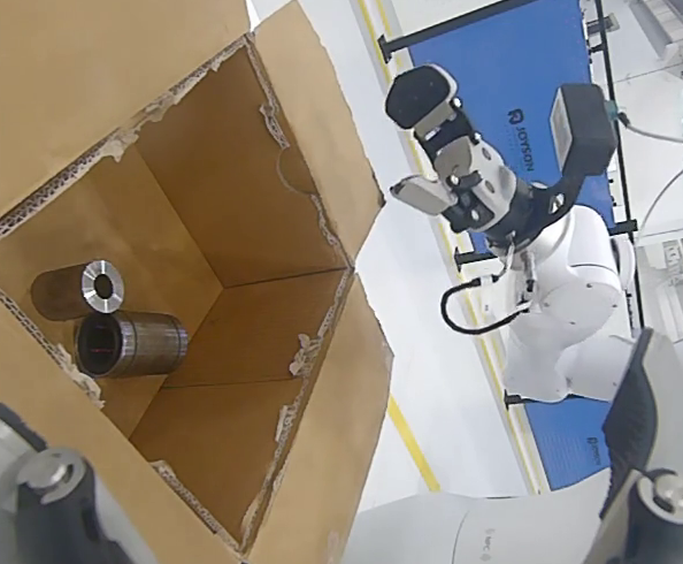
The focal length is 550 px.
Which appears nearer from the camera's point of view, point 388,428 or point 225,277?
point 225,277

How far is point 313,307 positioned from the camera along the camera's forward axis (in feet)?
1.677

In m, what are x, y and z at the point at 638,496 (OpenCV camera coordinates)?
(0.046, 0.033, 0.080)

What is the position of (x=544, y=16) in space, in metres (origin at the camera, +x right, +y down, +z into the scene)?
(0.996, -1.303, 2.694)

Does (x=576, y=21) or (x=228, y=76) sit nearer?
(x=228, y=76)

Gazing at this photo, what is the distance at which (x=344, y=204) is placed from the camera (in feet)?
1.807

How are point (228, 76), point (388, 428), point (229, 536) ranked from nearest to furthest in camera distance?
point (229, 536)
point (228, 76)
point (388, 428)

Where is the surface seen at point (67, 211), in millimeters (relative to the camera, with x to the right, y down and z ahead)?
(-212, -55, 439)

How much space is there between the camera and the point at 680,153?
613.9cm

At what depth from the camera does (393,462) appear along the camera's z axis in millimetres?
2397

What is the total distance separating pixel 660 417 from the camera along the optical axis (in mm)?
97

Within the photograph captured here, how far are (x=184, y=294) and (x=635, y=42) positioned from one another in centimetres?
778.0

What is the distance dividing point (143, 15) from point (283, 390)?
269 mm

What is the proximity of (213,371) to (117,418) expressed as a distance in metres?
0.086

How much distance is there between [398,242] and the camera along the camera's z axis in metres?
2.926

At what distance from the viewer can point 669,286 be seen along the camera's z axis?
5907mm

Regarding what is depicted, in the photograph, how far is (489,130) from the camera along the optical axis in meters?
3.117

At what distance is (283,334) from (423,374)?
2.477 metres

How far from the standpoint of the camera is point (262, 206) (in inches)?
20.90

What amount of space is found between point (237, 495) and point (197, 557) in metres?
0.067

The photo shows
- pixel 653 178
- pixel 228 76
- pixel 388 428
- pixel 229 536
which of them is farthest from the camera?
pixel 653 178

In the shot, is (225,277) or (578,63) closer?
(225,277)

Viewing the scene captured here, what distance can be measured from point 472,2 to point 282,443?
293.4 centimetres
